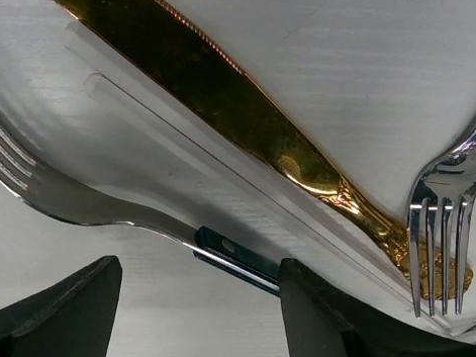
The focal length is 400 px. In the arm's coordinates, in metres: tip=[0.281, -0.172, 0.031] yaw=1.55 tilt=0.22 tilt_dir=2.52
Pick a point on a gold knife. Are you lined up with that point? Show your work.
Gold knife: pixel (109, 1)
Where the gripper would land: (195, 252)
Offset right in the picture ≈ -0.020 m
Offset up in the picture ≈ 0.088 m
Picture right, in the arm's axes = (cos(yaw), sin(yaw)) = (cos(1.55), sin(1.55)) = (0.021, 1.000)
Picture up, in the arm's axes = (-sin(yaw), cos(yaw)) = (-1.000, 0.021)
Move = offset right × picture right + offset up × picture up = -0.020 × (0.021, 1.000) + 0.088 × (-1.000, 0.021) = (-0.088, -0.018) m
New position = tip + move = (0.281, -0.172) + (-0.088, -0.018) = (0.193, -0.190) m
Distance to move = √((-0.088)² + (-0.018)²) = 0.090 m
Lined up (within 0.02 m)? 0.090 ≥ 0.02, so no
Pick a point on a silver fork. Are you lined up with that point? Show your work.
Silver fork: pixel (49, 190)
Where the gripper would land: (195, 252)
Offset right in the picture ≈ -0.050 m
Offset up in the picture ≈ 0.030 m
Picture right, in the arm's axes = (cos(yaw), sin(yaw)) = (cos(1.55), sin(1.55)) = (0.021, 1.000)
Picture up, in the arm's axes = (-sin(yaw), cos(yaw)) = (-1.000, 0.021)
Move = offset right × picture right + offset up × picture up = -0.050 × (0.021, 1.000) + 0.030 × (-1.000, 0.021) = (-0.031, -0.049) m
New position = tip + move = (0.281, -0.172) + (-0.031, -0.049) = (0.250, -0.221) m
Distance to move = √((-0.031)² + (-0.049)²) = 0.058 m
Lined up (within 0.02 m)? 0.058 ≥ 0.02, so no
